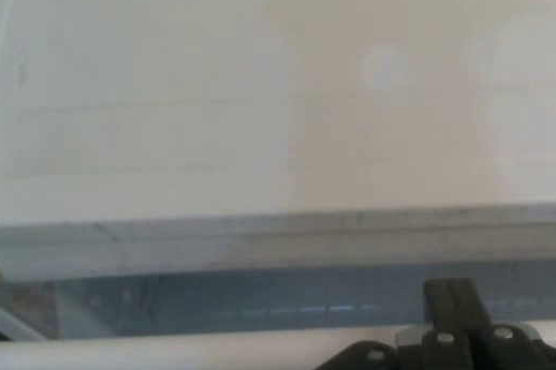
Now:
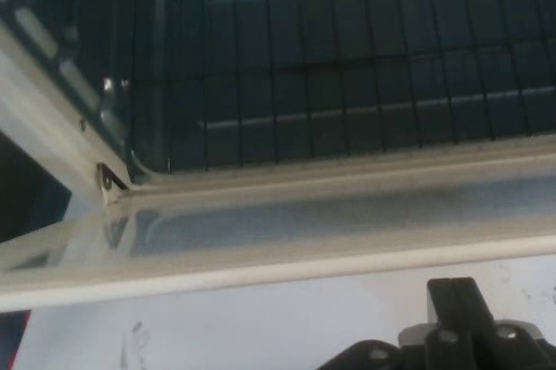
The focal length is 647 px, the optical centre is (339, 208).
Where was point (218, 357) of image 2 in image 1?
out of view
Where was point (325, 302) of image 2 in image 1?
out of view
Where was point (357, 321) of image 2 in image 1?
out of view
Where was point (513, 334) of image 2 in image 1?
on the gripper
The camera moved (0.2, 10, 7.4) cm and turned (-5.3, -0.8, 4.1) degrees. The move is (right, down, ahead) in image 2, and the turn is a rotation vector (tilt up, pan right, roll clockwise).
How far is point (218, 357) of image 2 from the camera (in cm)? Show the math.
In image 1: out of view, so can't triangulate
Estimated depth ≈ 40.8 cm
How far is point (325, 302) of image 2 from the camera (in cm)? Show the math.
In image 1: out of view, so can't triangulate
Estimated depth ≈ 41.5 cm
